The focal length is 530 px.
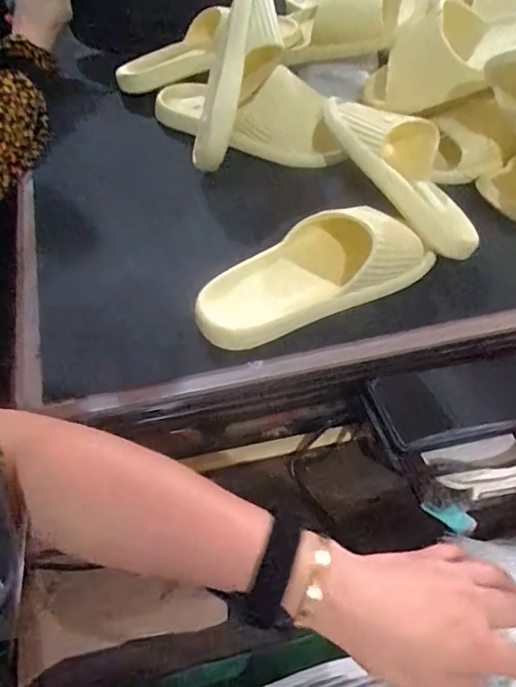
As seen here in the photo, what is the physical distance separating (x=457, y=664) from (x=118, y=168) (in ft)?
1.829

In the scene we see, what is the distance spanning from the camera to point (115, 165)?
23.87 inches

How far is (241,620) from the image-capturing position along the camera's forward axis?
1.351 feet

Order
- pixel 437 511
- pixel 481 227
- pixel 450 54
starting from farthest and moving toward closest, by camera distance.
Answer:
pixel 481 227, pixel 450 54, pixel 437 511

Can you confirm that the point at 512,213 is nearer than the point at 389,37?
Yes

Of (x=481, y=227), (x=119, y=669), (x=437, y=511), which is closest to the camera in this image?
(x=119, y=669)

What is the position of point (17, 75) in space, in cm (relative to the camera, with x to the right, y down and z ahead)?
(-27.0, -30.2, 60.1)

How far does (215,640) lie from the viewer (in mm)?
403

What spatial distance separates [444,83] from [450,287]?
0.242m

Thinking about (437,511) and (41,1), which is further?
(41,1)

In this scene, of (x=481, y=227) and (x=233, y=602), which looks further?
(x=481, y=227)

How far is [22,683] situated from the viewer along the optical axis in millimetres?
383

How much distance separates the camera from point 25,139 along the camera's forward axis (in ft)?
1.966

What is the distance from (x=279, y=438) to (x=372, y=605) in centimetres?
22.5

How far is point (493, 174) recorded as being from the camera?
608 mm

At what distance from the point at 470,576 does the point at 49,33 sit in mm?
744

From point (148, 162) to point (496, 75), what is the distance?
37.3 centimetres

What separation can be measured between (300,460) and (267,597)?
12.7cm

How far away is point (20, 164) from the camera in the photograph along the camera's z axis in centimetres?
58.9

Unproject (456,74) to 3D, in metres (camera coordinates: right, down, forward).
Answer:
(0.205, -0.278, 0.552)

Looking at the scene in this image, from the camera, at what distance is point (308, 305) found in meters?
0.449

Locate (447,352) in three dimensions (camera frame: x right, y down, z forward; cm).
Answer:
(17.3, 0.8, 48.8)

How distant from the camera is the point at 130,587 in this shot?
426 mm
